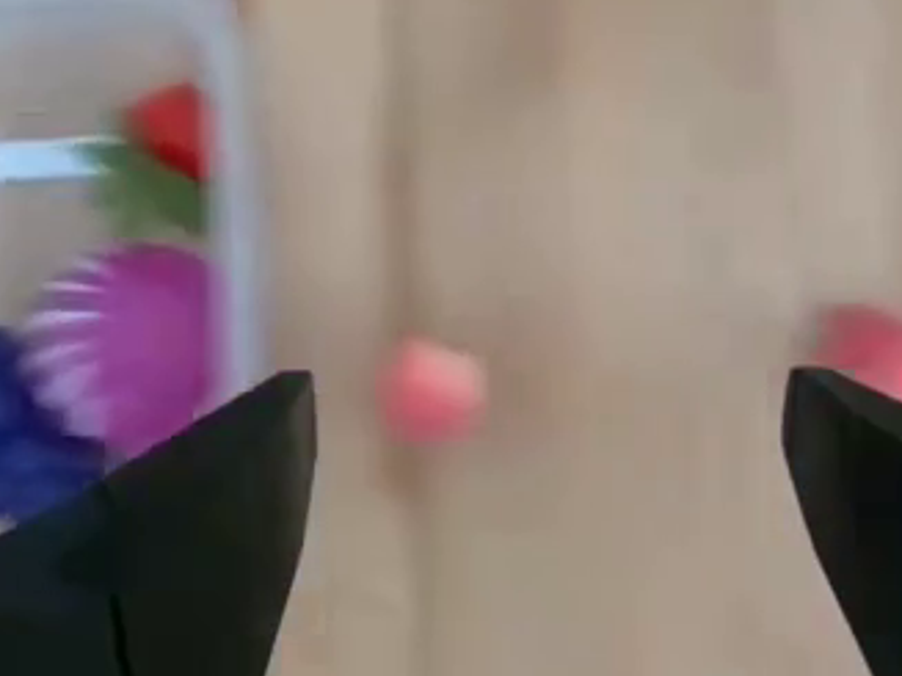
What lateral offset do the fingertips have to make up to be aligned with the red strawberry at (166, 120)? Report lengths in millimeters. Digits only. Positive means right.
-102
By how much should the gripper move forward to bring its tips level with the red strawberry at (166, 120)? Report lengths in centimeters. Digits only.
17.4
